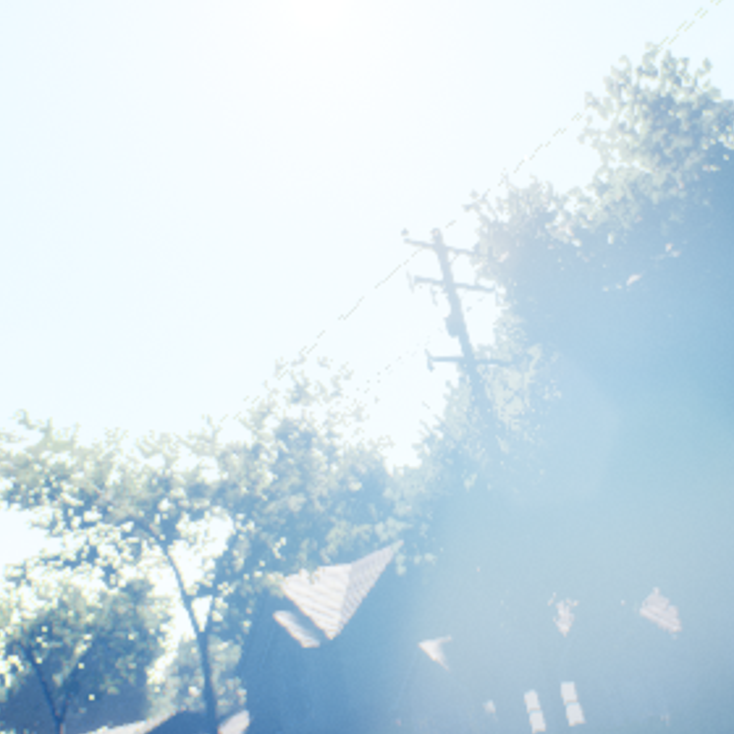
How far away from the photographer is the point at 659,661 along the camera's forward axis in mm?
25868

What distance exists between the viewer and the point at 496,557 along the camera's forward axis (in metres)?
18.0

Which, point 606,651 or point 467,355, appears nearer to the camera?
point 467,355

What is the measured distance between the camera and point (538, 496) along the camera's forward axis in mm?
16990

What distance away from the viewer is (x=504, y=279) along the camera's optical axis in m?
18.7

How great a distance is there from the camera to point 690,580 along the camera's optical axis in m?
15.0

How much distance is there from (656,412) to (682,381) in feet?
2.43

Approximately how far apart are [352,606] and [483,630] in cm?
1131

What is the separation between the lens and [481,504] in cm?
1810

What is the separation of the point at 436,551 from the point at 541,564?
3199 millimetres

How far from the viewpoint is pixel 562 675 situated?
3066cm

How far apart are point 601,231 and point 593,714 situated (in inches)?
764

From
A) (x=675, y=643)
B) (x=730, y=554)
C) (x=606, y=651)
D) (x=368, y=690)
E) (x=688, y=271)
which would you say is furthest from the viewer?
(x=368, y=690)

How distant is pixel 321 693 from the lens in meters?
41.8

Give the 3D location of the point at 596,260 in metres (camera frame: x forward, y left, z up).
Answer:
(16.14, -4.64, 2.10)

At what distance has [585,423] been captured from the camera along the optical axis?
1396 centimetres

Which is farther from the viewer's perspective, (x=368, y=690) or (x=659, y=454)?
(x=368, y=690)

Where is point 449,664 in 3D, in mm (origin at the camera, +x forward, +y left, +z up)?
(33629, -3536, -11832)

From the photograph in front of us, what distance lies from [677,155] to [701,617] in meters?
10.2

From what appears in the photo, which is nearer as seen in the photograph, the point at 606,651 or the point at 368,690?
the point at 606,651

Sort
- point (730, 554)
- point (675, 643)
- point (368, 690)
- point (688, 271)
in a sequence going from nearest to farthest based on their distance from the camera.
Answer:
point (688, 271) < point (730, 554) < point (675, 643) < point (368, 690)

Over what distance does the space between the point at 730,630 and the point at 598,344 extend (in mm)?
15429

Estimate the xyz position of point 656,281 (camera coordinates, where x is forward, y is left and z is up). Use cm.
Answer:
(1403, -513, 148)
